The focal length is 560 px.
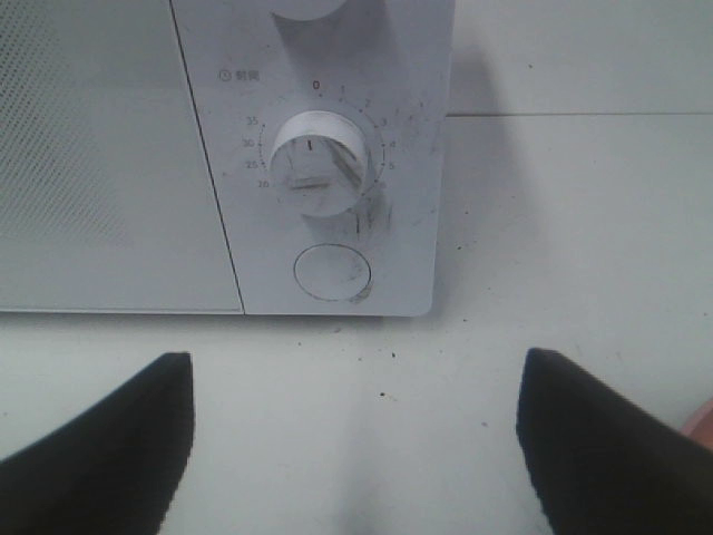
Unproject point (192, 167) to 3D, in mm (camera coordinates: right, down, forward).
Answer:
(-67, -32, 227)

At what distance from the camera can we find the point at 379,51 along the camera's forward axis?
7.53 inches

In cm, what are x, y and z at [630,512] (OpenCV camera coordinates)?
(3.9, 3.8, 7.9)

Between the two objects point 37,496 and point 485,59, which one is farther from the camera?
point 485,59

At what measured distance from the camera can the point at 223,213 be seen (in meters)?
0.24

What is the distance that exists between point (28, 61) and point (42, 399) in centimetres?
15.7

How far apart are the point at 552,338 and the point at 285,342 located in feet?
0.45

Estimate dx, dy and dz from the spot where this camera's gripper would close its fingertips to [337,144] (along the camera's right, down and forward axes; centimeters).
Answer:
(-0.7, -6.7, 7.7)

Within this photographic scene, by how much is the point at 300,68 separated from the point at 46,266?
164 mm

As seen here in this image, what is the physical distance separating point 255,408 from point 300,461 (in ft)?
0.12

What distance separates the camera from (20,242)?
25.9cm

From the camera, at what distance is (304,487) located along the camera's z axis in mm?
227

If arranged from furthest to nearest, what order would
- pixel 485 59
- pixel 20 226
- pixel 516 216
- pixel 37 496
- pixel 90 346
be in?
pixel 485 59
pixel 516 216
pixel 90 346
pixel 20 226
pixel 37 496

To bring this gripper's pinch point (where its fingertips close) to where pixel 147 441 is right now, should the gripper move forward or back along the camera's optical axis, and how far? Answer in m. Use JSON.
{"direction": "back", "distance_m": 0.026}

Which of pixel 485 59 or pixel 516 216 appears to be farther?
pixel 485 59

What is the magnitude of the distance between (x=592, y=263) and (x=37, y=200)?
0.29 metres

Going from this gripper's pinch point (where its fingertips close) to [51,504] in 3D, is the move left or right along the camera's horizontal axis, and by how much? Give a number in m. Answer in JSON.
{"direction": "left", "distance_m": 0.036}

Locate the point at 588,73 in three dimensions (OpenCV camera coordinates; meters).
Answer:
(0.223, -0.165, 0.538)

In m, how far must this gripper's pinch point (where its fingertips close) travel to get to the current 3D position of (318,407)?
0.14

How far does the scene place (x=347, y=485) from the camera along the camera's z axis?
22.7 centimetres

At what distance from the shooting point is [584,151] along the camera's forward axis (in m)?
0.43

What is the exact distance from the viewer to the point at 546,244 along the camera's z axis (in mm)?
343

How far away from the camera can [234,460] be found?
23.8 centimetres

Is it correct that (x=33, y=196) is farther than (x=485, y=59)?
No

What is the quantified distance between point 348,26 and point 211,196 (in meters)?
0.09

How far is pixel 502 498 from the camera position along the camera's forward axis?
220 millimetres

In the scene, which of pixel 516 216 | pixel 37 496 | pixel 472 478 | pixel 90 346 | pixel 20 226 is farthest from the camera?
pixel 516 216
